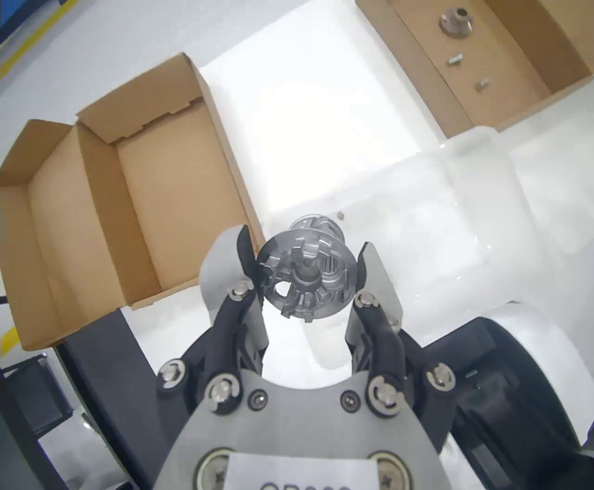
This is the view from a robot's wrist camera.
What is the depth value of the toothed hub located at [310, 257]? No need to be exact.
~119 mm.

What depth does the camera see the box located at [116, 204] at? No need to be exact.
~363 mm.

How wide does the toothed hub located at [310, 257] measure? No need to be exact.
~52 mm.

